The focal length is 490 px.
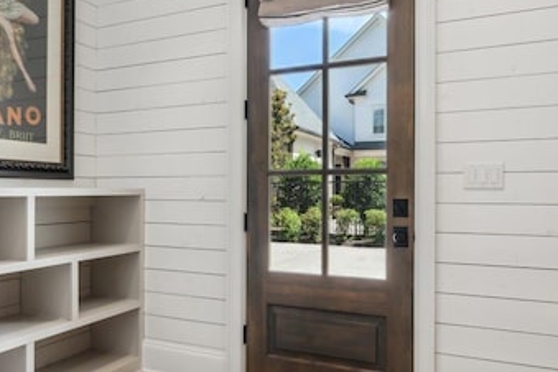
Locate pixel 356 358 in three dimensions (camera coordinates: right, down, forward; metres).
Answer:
(0.37, 0.82, 2.34)

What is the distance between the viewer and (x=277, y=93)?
2555mm

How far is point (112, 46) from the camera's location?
2983 mm

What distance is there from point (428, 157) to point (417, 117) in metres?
0.19

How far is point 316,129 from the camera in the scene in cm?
245

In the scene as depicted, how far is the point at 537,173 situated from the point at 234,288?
1538 mm

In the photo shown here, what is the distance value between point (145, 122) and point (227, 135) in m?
0.57

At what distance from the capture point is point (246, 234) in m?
2.59

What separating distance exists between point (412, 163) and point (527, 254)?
23.8 inches

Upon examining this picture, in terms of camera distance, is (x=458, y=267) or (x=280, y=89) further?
(x=280, y=89)

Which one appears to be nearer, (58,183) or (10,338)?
(10,338)

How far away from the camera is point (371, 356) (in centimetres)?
231

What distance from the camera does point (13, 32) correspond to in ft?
8.14

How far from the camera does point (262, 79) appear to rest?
8.44 feet

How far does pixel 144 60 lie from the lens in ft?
9.44

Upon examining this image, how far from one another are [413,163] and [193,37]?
1.41 m

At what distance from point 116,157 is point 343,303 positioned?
5.27 feet

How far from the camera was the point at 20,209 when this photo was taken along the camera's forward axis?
2.17 metres

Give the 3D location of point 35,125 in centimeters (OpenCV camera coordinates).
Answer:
(-130, -32, 259)

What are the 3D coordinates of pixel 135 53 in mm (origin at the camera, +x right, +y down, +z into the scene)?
(-850, -784, 2907)
